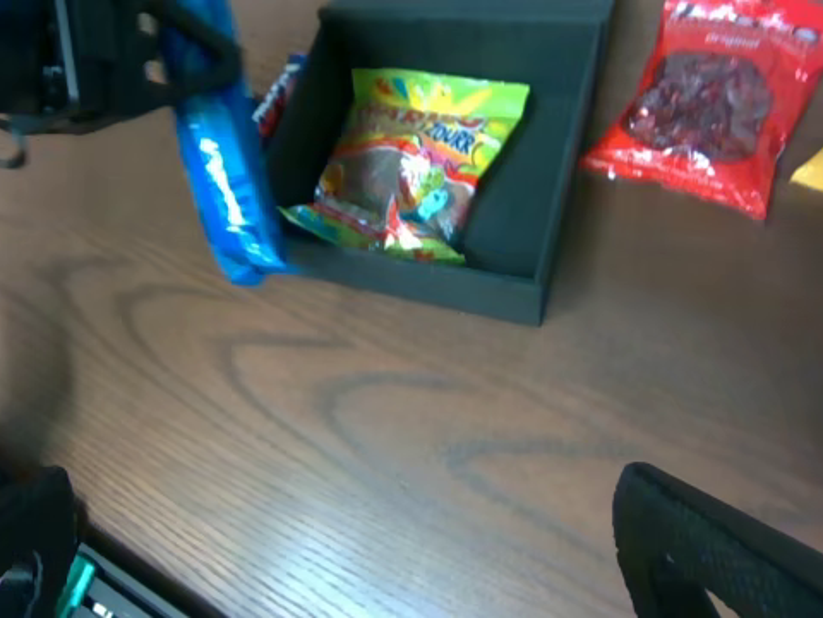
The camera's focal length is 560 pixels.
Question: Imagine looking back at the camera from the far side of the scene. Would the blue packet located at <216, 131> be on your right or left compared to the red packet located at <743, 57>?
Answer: right

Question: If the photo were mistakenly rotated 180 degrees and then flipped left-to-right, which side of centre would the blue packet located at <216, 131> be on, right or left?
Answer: left

